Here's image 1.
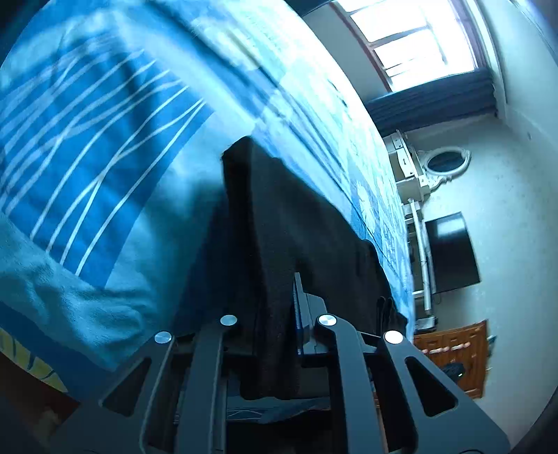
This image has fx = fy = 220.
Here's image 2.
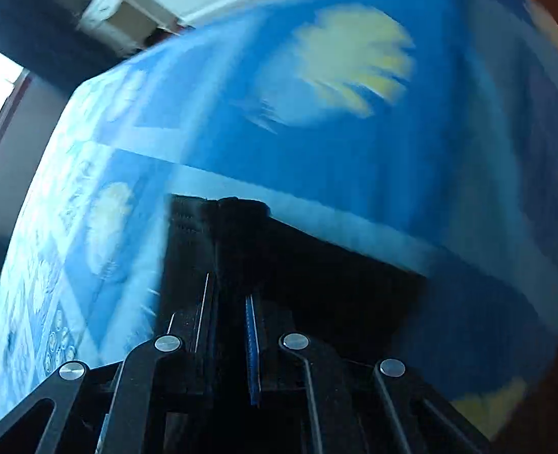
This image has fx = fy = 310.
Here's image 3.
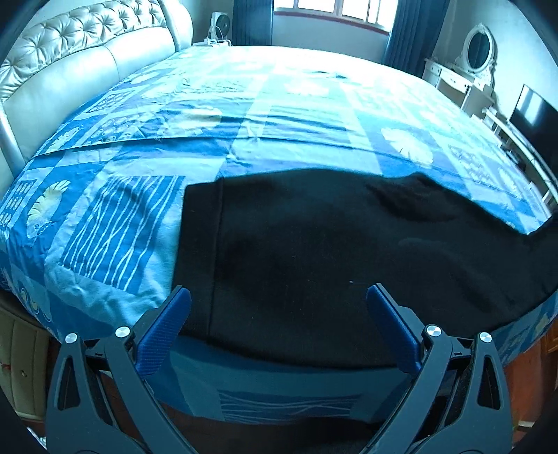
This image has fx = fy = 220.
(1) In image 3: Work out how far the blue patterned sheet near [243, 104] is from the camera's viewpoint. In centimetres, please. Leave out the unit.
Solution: 39.7
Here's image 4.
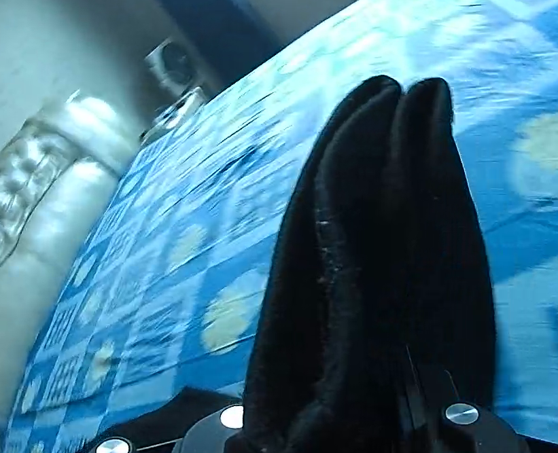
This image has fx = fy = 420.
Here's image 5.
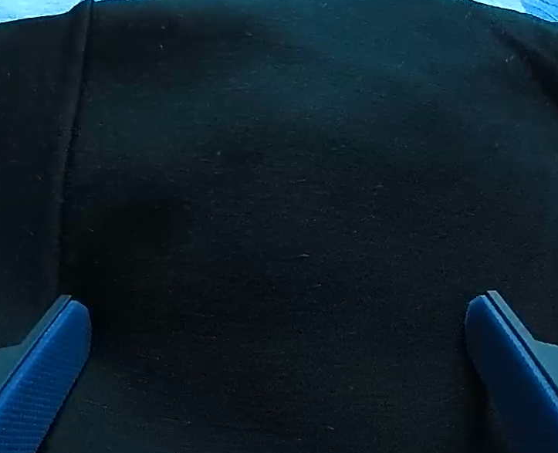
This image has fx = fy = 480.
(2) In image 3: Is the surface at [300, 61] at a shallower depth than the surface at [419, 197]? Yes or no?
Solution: No.
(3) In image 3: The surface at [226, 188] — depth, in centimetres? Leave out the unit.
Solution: 20.5
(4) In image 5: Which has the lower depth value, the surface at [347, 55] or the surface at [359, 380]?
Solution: surface at [359, 380]
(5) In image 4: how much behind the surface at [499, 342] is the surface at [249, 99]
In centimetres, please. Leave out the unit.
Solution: 103.8
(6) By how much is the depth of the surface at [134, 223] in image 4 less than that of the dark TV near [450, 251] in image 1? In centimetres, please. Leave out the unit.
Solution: 34.3
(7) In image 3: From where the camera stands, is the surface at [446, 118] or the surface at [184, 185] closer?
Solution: surface at [184, 185]
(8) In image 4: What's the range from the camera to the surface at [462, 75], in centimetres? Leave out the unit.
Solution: 57.8
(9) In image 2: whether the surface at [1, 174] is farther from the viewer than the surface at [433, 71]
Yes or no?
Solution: Yes.
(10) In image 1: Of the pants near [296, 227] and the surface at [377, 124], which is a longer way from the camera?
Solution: surface at [377, 124]
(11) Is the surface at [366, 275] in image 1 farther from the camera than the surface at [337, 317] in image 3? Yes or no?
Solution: Yes.
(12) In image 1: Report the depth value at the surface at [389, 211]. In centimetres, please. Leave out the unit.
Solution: 73.6
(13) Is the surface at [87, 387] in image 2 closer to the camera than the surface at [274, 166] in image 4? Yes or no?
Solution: Yes.
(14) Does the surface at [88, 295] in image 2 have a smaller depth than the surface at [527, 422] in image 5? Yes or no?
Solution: No.
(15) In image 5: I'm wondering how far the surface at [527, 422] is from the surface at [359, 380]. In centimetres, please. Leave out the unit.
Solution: 4.0
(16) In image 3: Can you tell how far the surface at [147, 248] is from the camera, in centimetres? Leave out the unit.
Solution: 18.9
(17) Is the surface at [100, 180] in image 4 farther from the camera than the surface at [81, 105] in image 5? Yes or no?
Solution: Yes.
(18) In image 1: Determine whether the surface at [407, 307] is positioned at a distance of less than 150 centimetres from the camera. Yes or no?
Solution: Yes.
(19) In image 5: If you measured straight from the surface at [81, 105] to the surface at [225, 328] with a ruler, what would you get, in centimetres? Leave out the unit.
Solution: 7.4
